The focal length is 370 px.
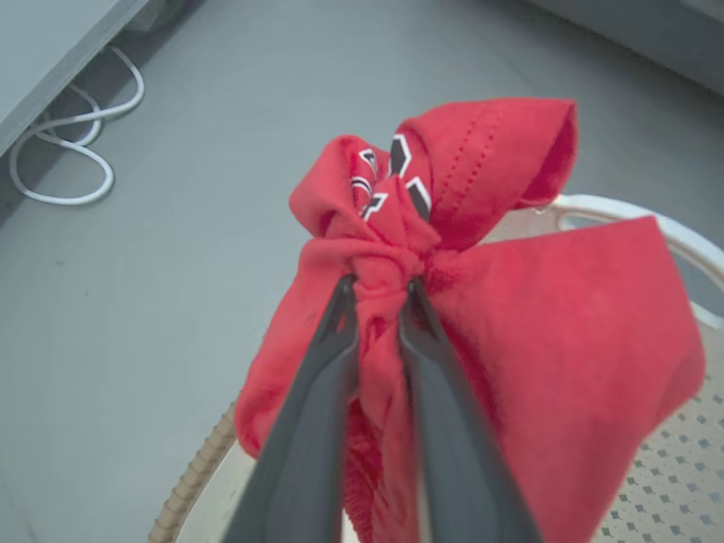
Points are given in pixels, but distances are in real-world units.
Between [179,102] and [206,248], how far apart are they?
0.192 meters

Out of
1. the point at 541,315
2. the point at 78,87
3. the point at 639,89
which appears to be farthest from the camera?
the point at 78,87

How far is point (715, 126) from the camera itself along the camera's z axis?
12.64 inches

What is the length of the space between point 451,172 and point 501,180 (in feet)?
0.041

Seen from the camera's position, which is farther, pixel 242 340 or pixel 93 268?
pixel 93 268

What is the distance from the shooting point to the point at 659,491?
0.695 ft

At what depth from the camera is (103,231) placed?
413 mm

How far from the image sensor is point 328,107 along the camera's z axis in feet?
1.330

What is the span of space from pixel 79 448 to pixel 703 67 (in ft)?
2.145

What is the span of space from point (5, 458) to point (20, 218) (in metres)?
0.258

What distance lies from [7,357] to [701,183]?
71.2cm

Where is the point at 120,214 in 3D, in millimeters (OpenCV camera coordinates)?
(-262, -62, 415)

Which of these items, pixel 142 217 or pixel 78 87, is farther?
pixel 78 87

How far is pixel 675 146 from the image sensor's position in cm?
32.5

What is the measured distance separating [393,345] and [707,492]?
23.4cm

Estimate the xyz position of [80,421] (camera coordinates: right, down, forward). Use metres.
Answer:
(-0.267, 0.143, 0.365)

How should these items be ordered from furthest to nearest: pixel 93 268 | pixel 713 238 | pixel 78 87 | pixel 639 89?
pixel 78 87 → pixel 93 268 → pixel 639 89 → pixel 713 238

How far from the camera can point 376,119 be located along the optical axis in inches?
15.40

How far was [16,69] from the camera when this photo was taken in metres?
0.353

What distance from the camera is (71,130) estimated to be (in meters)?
0.453

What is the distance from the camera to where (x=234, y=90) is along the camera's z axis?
1.417 ft

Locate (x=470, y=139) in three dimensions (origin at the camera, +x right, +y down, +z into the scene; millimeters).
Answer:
(26, -32, 86)

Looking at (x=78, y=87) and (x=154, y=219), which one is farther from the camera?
(x=78, y=87)
